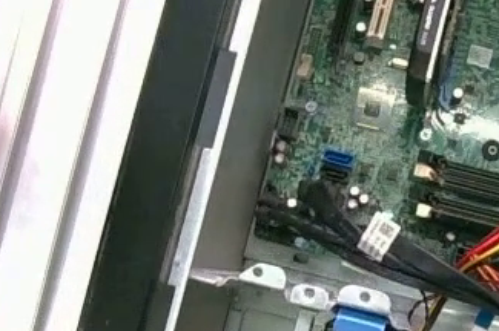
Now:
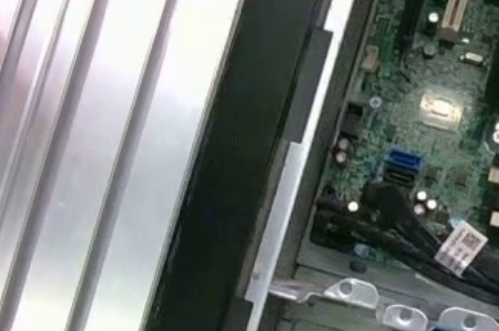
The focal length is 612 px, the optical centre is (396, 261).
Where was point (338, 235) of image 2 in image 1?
[278, 229]
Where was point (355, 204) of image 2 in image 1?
[294, 200]
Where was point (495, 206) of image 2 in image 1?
[420, 198]
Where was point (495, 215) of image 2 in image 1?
[420, 206]
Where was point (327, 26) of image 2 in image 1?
[232, 47]
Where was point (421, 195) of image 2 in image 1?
[354, 190]
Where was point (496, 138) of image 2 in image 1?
[423, 136]
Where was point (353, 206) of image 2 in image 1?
[292, 202]
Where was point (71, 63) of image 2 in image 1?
[28, 77]
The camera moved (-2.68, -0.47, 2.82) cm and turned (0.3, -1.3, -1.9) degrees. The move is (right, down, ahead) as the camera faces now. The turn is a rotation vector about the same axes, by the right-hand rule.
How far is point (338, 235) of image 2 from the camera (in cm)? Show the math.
In image 1: (278, 229)
Lens distortion: small
With the camera's turn undone = (278, 229) rotated by (-0.3, 1.3, 1.9) degrees = (293, 229)
Shift in x = 293 - 338 = -45 px
Pixels from centre = 293 - 396 = -103 px
Depth = (focal length * move right - pixels from centre * move ahead) / shift = (612 * (-2.68) - (-103) * 2.82) / (-45) = (-1640.16 - (-290.46)) / (-45) = -1349.7 / (-45) = 30.0 cm
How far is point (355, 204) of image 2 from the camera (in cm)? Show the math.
In image 1: (294, 200)
Lens distortion: small
With the camera's turn undone = (294, 200) rotated by (-0.3, 1.3, 1.9) degrees = (310, 200)
Shift in x = 310 - 355 = -45 px
Pixels from centre = 310 - 396 = -86 px
Depth = (focal length * move right - pixels from centre * move ahead) / shift = (612 * (-2.68) - (-86) * 2.82) / (-45) = (-1640.16 - (-242.52)) / (-45) = -1397.64 / (-45) = 31.1 cm
